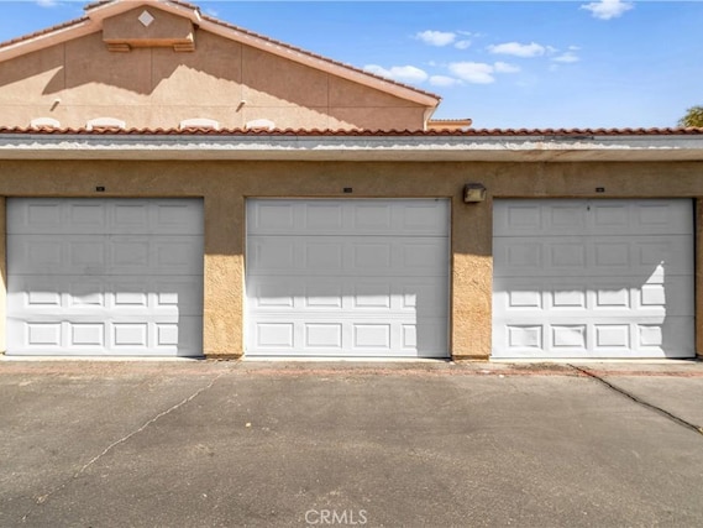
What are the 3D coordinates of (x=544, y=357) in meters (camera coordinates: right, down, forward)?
(3.10, 1.51, 6.53)

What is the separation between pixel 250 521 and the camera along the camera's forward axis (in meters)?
2.62

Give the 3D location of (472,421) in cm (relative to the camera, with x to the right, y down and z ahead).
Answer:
(125, 163, 419)

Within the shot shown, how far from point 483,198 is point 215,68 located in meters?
7.88

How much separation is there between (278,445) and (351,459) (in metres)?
0.70

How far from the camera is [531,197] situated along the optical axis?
6.42 meters

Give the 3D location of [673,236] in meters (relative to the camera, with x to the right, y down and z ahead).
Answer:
(5.15, -0.44, 6.57)

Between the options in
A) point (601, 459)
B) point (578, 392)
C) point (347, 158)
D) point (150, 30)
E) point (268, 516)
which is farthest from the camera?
point (150, 30)

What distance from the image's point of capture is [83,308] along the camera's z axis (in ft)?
20.6

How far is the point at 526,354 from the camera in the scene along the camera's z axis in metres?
6.52

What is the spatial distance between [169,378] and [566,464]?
15.5ft

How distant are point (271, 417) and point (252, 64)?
30.2ft

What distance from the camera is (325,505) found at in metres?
2.80

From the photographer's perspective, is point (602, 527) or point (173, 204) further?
point (173, 204)

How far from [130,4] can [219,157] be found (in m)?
7.19

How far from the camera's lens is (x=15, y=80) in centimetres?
993

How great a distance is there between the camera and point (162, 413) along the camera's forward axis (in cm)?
424

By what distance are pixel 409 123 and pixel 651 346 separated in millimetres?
7226

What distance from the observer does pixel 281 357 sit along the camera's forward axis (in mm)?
6408

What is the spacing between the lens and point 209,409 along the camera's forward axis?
436 centimetres

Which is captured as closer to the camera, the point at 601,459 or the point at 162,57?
the point at 601,459

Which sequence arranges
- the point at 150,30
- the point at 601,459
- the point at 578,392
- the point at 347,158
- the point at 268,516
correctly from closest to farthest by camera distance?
the point at 268,516
the point at 601,459
the point at 578,392
the point at 347,158
the point at 150,30

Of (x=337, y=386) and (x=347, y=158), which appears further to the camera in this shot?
(x=347, y=158)
